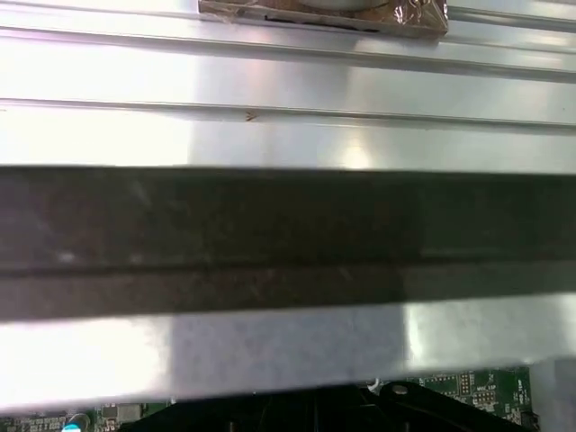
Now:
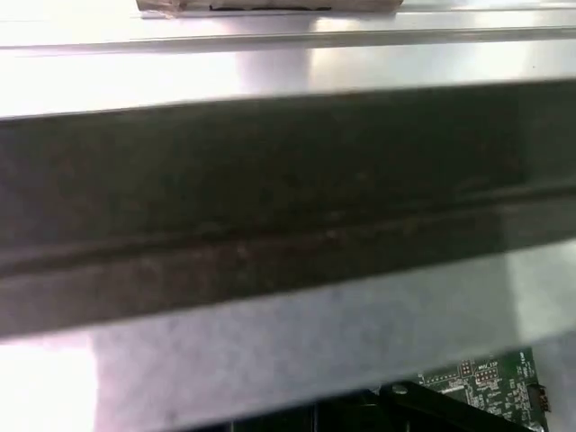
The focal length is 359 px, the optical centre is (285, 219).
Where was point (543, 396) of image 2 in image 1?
[535, 424]
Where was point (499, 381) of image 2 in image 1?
[496, 404]
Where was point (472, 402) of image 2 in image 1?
hidden
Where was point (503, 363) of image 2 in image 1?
[501, 387]
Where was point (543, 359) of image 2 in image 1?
[539, 390]
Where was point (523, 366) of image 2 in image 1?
[519, 393]
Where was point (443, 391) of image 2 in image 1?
hidden
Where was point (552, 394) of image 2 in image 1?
[544, 423]
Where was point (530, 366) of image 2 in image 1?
[526, 394]
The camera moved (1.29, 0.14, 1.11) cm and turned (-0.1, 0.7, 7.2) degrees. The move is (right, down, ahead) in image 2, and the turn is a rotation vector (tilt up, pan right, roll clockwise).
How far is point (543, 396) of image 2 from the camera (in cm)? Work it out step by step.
In image 1: (535, 424)
Lens distortion: small
Without the rotation = (535, 424) rotated by (0.1, -0.7, -7.2) degrees = (552, 389)
Disparity in x = 552 - 543 = 9 px, too small to triangulate
Depth by eye: about 18.4 cm
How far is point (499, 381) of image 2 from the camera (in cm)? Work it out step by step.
In image 1: (496, 404)
Lens distortion: small
Without the rotation = (496, 404) rotated by (0.1, -0.7, -7.2) degrees = (511, 374)
Disparity in x = 511 - 499 = 12 px
Pixels from centre = 511 - 285 = 226 px
Depth = (focal length * move right - pixels from centre * move ahead) / disparity = (359 * 1.29 - 226 * 1.11) / 12 = (463.11 - 250.86) / 12 = 212.25 / 12 = 17.7 cm
